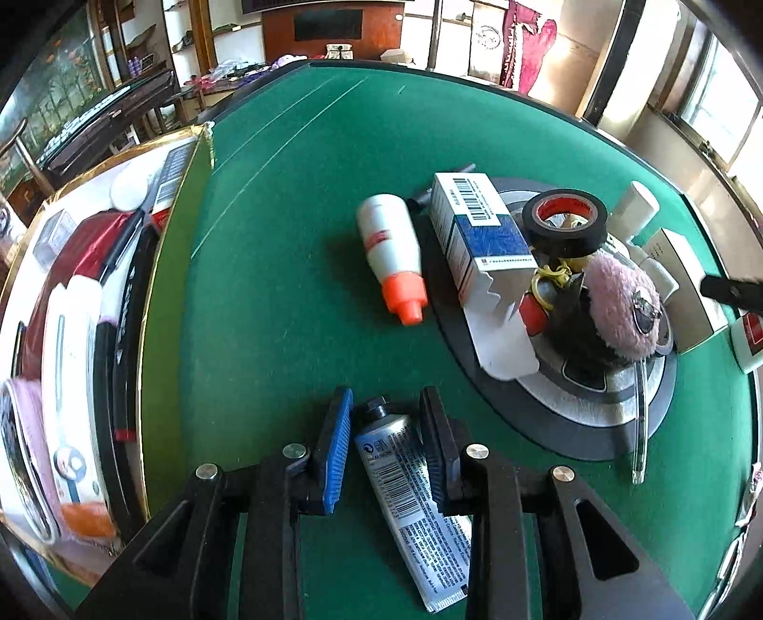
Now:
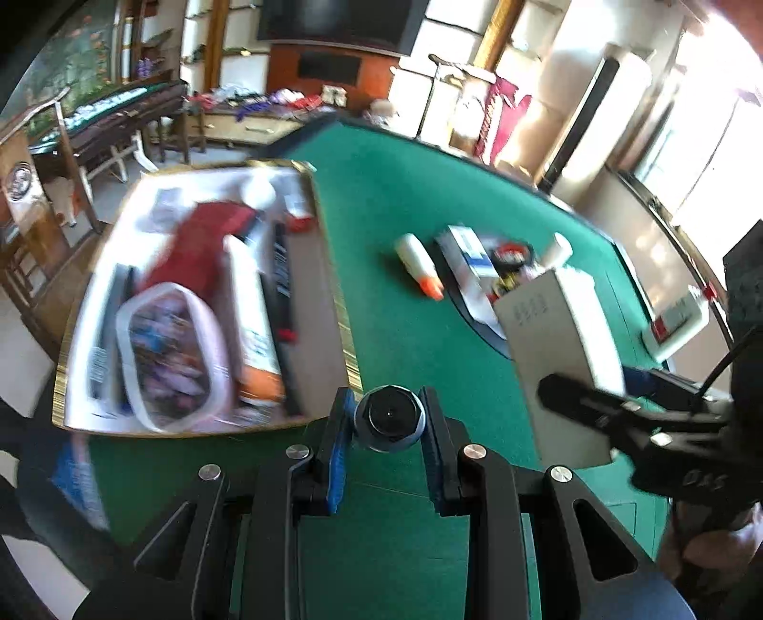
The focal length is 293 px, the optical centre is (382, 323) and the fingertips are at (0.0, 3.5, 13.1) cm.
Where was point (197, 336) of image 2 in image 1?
[21, 451]
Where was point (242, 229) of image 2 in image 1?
[106, 252]
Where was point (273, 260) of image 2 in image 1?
[124, 295]
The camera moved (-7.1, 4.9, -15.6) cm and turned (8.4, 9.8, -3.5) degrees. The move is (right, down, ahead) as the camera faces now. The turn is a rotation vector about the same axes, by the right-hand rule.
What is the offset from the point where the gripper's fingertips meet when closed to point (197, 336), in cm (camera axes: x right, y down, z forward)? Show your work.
Match in image 1: (21, 451)
Lens distortion: too large to triangulate
Depth by eye ≈ 15.9 cm
Right of the camera ≈ -11.7 cm
Down from the camera ≈ 0.9 cm
Offset = (right, down, depth) − fingertips = (-11.7, 0.9, 15.9) − (0.0, 3.5, 13.1) = (-11.7, -2.6, 2.8) cm
Between the fingers? no
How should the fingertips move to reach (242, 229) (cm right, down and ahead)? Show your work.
Match in image 1: (106, 252)
Lens distortion: too large to triangulate
Depth by eye ≈ 26.1 cm
Right of the camera ≈ -14.1 cm
Down from the camera ≈ -9.5 cm
Offset = (right, down, depth) − fingertips = (-14.1, -9.5, 26.1) − (0.0, 3.5, 13.1) = (-14.1, -13.0, 13.0) cm
Between the fingers? no
